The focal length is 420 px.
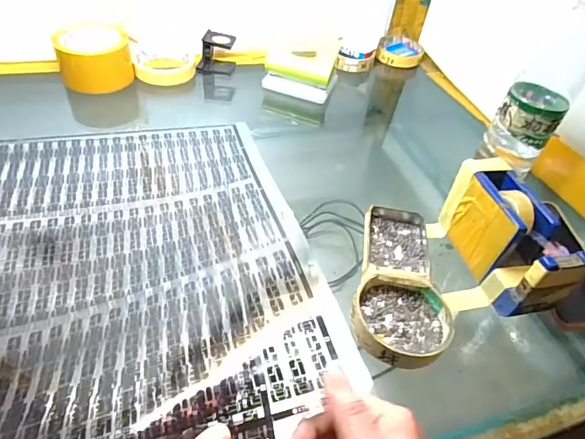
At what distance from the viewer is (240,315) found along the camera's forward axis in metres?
0.30

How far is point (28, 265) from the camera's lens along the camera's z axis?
1.225ft

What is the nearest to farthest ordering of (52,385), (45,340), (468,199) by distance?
(52,385), (45,340), (468,199)

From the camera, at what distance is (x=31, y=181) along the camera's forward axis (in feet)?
1.46

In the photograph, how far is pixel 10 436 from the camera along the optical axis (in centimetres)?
25.8

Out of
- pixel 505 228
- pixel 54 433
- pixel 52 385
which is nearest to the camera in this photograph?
pixel 54 433

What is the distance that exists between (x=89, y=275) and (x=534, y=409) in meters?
0.38

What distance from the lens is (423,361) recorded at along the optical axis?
338 mm

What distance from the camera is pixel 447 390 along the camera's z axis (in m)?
0.51

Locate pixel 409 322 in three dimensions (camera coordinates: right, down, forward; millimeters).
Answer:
(102, 90, 371)

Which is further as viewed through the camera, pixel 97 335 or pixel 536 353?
pixel 536 353

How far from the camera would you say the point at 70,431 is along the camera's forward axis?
9.86 inches

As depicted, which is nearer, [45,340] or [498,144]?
[45,340]

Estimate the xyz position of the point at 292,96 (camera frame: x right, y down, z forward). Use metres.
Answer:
(-0.001, -0.189, 0.652)

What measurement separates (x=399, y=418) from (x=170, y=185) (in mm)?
332

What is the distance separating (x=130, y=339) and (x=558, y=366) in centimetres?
53.6

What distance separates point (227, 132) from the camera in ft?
1.81

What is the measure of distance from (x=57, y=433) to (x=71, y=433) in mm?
10

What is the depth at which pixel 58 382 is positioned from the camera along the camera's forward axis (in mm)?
284

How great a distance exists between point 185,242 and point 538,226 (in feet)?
1.04

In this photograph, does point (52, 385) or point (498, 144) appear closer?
point (52, 385)

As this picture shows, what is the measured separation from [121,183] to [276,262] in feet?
0.73

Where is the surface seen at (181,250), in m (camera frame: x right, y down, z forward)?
(-0.099, 0.028, 0.378)
